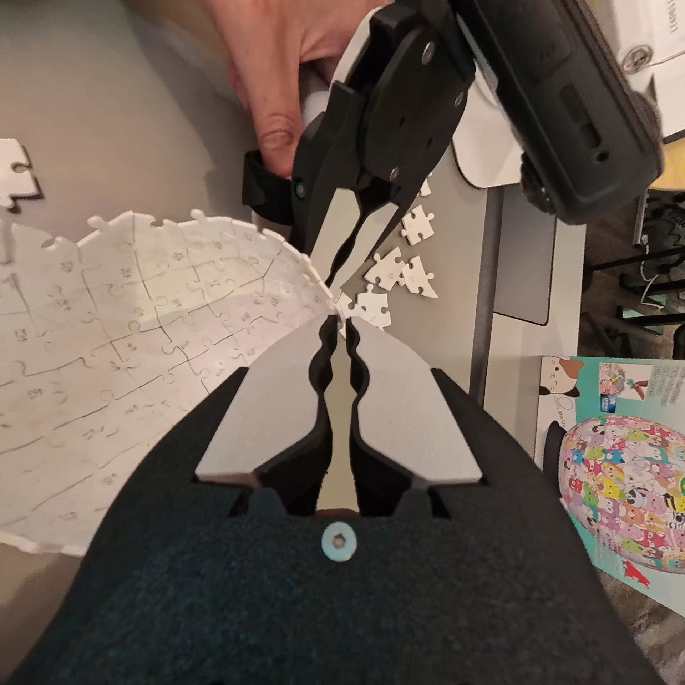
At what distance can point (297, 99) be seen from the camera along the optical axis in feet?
0.422

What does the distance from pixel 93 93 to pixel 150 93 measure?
2.8cm

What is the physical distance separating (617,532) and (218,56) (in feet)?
1.577

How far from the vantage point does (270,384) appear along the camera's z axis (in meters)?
0.087

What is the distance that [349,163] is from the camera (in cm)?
11.8

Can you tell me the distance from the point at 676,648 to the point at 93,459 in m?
3.758

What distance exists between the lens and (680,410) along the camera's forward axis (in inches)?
8.96

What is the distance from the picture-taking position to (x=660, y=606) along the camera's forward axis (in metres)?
1.923

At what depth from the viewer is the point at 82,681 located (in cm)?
3.6

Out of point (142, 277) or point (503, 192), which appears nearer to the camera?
point (142, 277)

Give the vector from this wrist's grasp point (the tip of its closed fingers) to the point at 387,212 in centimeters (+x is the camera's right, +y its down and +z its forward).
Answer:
(2.7, -6.5, 2.3)

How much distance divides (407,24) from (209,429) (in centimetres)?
13.6

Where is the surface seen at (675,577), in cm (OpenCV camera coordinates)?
(25.3, 17.8, 21.8)

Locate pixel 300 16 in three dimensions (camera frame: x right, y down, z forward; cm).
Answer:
(-1.7, -13.1, 11.6)

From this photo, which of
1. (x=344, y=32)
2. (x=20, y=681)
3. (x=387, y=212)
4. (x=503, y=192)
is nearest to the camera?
(x=20, y=681)

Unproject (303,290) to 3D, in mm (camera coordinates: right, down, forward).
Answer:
(-20, -27, 148)

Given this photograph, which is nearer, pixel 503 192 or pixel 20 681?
pixel 20 681

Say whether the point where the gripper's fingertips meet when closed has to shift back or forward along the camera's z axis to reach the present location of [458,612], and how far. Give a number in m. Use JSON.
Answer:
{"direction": "back", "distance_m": 0.101}

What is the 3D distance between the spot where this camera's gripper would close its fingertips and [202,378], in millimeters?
91

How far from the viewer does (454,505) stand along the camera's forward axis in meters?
0.058

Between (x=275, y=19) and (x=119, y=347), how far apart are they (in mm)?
155

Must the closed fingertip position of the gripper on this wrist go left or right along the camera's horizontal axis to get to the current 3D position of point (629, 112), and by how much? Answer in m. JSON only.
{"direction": "right", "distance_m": 0.076}

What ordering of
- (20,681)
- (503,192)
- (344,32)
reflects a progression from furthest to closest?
(503,192), (344,32), (20,681)

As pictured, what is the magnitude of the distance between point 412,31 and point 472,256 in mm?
220

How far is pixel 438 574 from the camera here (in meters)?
0.045

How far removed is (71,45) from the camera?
15.5 cm

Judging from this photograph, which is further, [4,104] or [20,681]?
[4,104]
